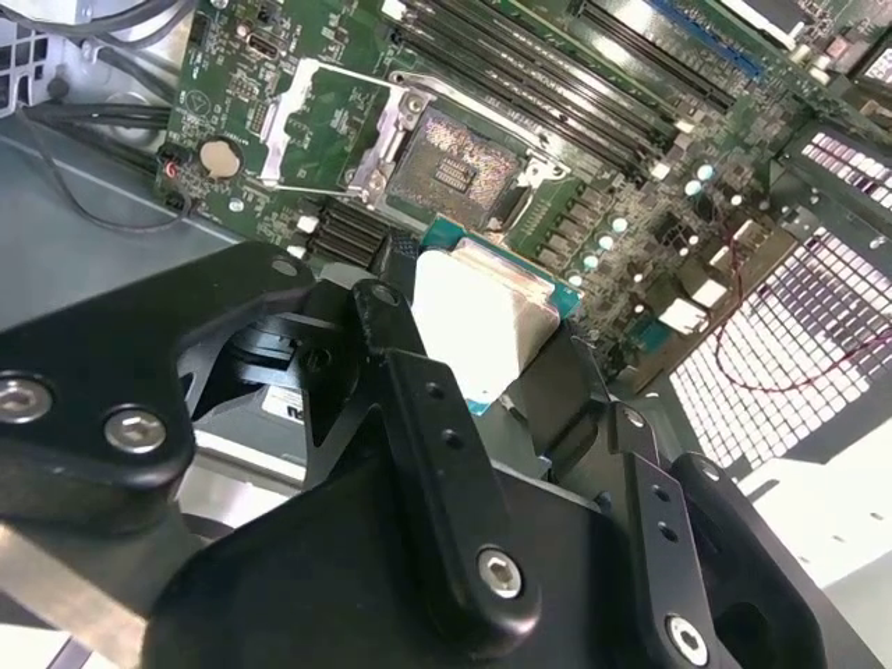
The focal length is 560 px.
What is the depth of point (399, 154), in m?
0.29
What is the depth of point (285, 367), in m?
0.10
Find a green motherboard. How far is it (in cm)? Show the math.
Location: (602, 135)
Edges: (159, 187), (770, 187)
Apparent size = 770 − 159 = 611 px
True size ≈ 33.2 cm
Distance from the camera = focal length × true size ÷ apparent size = 560 × 33.2 ÷ 611 = 30.4 cm
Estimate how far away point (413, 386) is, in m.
0.08
